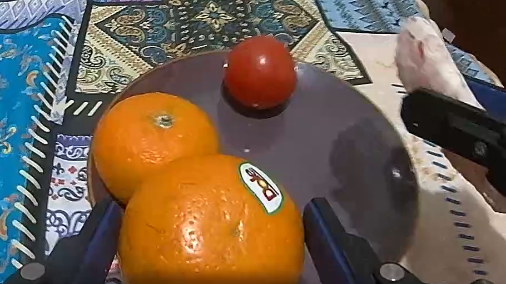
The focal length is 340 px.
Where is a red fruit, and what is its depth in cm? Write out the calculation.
Pixel: (261, 74)
Edges: (259, 35), (259, 109)
Span in pixels = 109 - 35 = 74 px
True span ≈ 4.8 cm
Distance = focal length * true span / span in pixels = 340 * 4.8 / 74 = 22.1 cm
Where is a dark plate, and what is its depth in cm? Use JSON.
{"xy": [331, 144], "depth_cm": 21.5}
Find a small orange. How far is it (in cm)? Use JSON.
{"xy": [211, 234], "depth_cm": 9.1}
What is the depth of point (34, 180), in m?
0.165
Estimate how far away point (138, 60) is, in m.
0.267
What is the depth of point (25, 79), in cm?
20.4
